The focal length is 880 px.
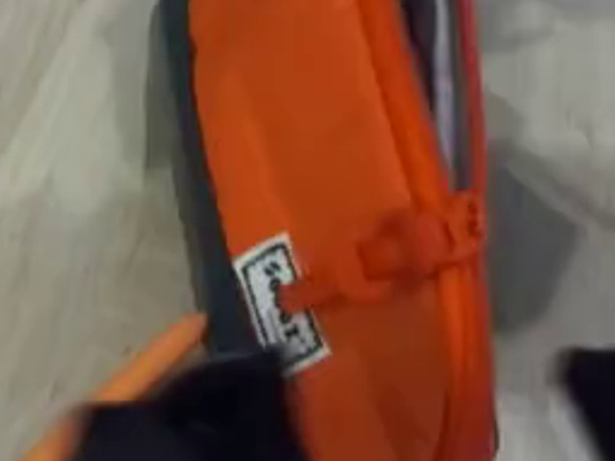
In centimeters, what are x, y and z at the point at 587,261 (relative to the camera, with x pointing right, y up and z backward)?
(10.6, -1.3, -34.6)

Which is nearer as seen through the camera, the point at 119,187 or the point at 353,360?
the point at 353,360

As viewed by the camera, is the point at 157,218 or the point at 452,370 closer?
the point at 452,370

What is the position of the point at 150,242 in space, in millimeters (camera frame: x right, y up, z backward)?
(-51, -4, -284)

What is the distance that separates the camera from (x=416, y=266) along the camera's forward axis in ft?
0.66

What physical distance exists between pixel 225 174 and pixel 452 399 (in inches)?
3.84

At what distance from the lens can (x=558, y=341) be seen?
0.32 m

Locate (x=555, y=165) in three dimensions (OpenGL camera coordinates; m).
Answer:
(0.099, 0.025, -0.367)

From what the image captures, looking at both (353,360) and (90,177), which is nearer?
(353,360)

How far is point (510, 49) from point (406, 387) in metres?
0.23

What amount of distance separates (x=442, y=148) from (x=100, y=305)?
0.12 metres

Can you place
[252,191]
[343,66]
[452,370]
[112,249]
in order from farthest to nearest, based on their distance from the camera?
1. [112,249]
2. [252,191]
3. [343,66]
4. [452,370]

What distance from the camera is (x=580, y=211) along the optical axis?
35.9 cm

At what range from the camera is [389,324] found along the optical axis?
0.21 meters

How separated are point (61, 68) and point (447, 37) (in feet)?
0.48

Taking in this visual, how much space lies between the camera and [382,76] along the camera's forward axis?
0.22 metres

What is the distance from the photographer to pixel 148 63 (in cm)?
32.1

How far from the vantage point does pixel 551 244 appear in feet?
1.13

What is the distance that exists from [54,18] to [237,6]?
0.321ft

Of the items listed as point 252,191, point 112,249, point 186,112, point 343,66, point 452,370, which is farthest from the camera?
point 186,112

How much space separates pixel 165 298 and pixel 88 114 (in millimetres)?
73

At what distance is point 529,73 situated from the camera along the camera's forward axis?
39.0 cm

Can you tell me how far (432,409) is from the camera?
8.16 inches
